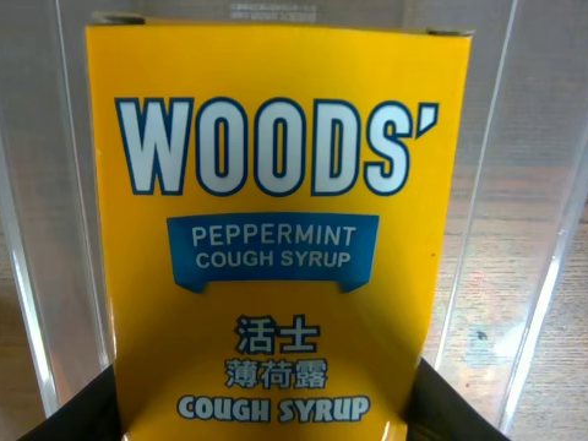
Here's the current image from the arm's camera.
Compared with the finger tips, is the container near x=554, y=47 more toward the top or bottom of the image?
The container near x=554, y=47 is nearer the top of the image than the finger tips.

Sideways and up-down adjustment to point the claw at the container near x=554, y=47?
About 5.2in right and 2.7in up.

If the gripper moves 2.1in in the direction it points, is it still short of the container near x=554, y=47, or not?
yes

